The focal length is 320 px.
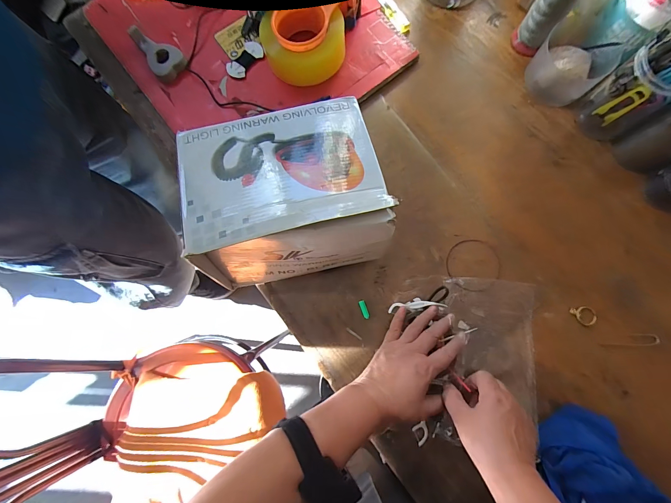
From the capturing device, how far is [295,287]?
17.60 inches

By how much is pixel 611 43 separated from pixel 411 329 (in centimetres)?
48.5

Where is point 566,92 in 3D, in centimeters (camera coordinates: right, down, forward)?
(33.7, -23.2, 46.2)

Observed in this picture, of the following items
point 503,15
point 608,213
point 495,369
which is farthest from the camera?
point 503,15

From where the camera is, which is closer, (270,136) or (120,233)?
(270,136)

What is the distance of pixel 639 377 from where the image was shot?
41.0 centimetres

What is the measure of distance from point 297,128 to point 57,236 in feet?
1.322

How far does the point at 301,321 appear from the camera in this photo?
437mm

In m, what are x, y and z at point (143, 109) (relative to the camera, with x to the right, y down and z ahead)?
(-0.316, -0.233, 0.522)

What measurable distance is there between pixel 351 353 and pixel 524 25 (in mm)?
544

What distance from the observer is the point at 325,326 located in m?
0.435

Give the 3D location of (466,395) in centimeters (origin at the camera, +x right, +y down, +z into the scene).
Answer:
(15.2, 16.7, 36.8)

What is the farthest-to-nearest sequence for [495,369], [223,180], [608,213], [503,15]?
1. [503,15]
2. [608,213]
3. [495,369]
4. [223,180]

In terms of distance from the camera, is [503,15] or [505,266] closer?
[505,266]

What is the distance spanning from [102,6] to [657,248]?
0.929m

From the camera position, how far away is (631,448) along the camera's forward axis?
39.6 cm

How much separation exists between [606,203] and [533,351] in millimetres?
239

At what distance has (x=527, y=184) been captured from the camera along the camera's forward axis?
1.518ft

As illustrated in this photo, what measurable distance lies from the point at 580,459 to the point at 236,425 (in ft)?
2.046

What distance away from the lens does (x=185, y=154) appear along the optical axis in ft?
1.096

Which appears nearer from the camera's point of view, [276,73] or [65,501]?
[276,73]

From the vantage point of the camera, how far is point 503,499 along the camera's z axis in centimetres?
28.7

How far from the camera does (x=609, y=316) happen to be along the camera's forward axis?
42.7 cm
